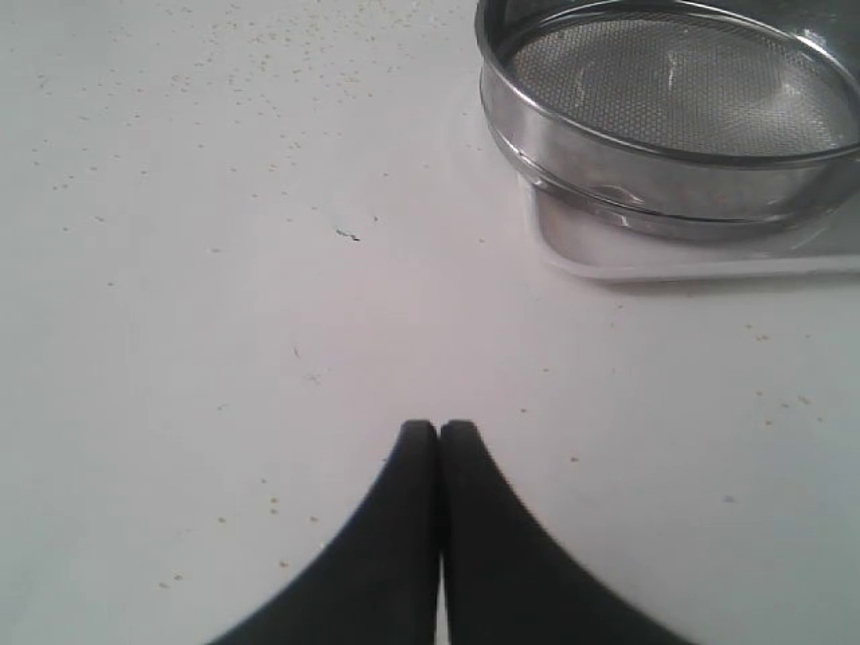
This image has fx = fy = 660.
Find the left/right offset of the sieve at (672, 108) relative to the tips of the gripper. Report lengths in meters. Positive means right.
+0.125
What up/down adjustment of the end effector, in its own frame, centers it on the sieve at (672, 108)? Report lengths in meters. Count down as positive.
-0.040
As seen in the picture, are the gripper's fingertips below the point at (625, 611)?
no
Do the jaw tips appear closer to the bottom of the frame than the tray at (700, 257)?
yes
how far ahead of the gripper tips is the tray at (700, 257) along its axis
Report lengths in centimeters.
18.5
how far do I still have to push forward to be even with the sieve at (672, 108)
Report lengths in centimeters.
25.7
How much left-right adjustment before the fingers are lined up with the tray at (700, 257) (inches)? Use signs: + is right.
+4.8
